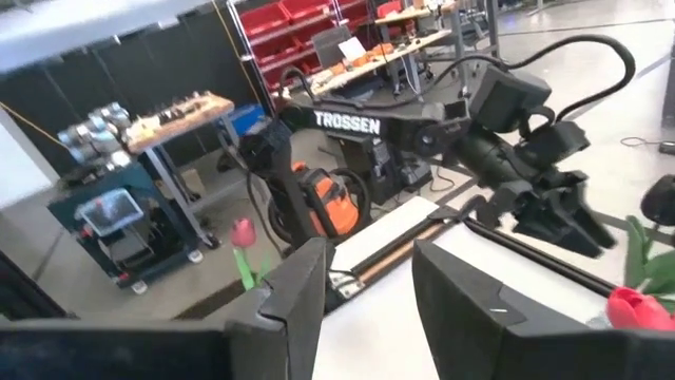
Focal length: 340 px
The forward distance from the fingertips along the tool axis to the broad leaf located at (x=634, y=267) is 20.5 centimetres.
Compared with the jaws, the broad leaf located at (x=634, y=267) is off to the right.
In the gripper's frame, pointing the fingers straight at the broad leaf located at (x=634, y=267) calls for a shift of 29.5 centimetres right and 14.0 centimetres down.
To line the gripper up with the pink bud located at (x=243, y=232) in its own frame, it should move 15.4 centimetres left and 17.9 centimetres down.
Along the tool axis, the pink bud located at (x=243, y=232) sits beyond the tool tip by 35.8 centimetres.
